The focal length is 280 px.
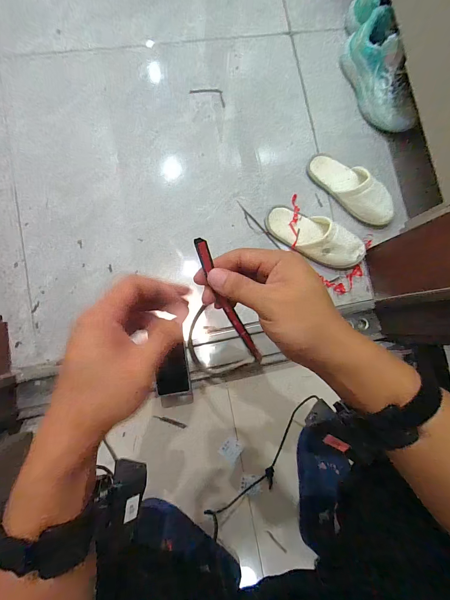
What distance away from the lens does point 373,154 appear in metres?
0.830

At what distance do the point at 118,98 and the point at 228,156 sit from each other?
33.1 centimetres

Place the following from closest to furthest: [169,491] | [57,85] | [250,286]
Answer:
[250,286], [169,491], [57,85]

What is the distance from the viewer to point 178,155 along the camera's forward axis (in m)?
0.758

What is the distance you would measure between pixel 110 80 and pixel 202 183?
37.3 cm

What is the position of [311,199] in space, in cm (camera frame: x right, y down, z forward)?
(24.0, -27.8, 78.3)

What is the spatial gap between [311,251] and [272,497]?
2.113 feet

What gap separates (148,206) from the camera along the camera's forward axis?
74.2cm

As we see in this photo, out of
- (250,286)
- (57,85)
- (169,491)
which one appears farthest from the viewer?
(57,85)

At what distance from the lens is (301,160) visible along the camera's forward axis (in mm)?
790

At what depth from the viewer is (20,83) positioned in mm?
751

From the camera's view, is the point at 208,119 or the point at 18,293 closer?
the point at 18,293

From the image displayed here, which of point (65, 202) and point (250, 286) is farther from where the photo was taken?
point (65, 202)

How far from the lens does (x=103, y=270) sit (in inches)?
28.57

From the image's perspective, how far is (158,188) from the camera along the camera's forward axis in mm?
749

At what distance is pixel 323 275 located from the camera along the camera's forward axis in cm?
76.7

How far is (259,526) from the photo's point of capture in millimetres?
715

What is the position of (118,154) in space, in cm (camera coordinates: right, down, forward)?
(-28.3, -38.6, 75.1)

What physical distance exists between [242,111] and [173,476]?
0.982 m

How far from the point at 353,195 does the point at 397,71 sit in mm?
322

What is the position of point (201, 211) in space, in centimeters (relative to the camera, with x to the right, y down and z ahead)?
(-6.2, -23.6, 75.5)

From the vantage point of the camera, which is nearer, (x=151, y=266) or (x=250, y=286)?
(x=250, y=286)

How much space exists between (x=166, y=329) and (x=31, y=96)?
89.4cm
